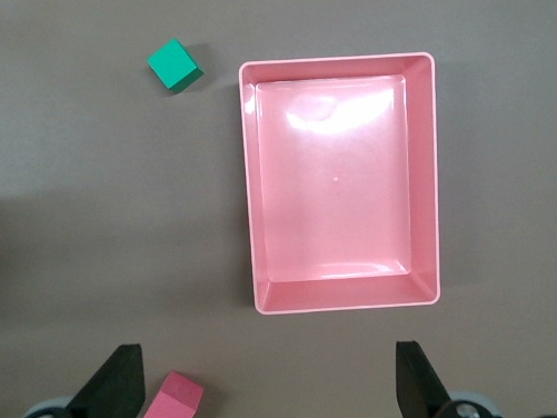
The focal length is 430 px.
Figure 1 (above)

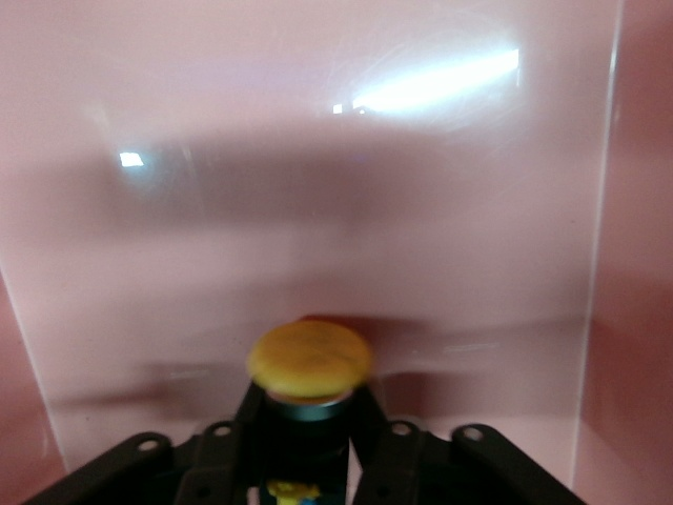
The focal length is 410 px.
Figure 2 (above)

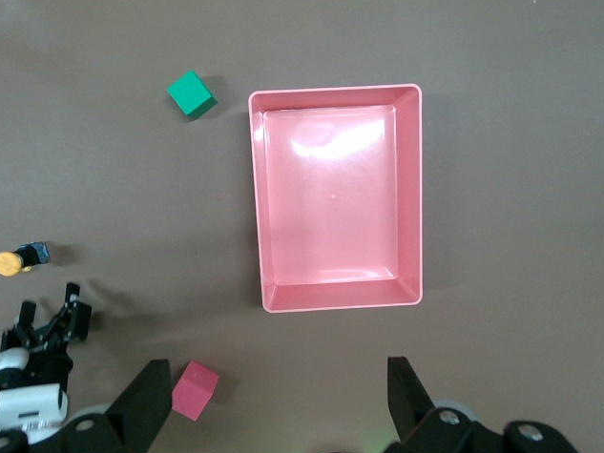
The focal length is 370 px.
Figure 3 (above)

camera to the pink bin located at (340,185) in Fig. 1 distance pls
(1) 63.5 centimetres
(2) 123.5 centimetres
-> (1) 63.5 centimetres
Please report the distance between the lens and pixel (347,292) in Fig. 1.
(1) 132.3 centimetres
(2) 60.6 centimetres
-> (2) 60.6 centimetres
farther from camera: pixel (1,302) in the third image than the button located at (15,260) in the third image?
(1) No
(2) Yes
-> (2) Yes
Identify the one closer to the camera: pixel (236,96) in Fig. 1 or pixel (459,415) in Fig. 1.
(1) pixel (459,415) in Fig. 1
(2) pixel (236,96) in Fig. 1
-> (1) pixel (459,415) in Fig. 1
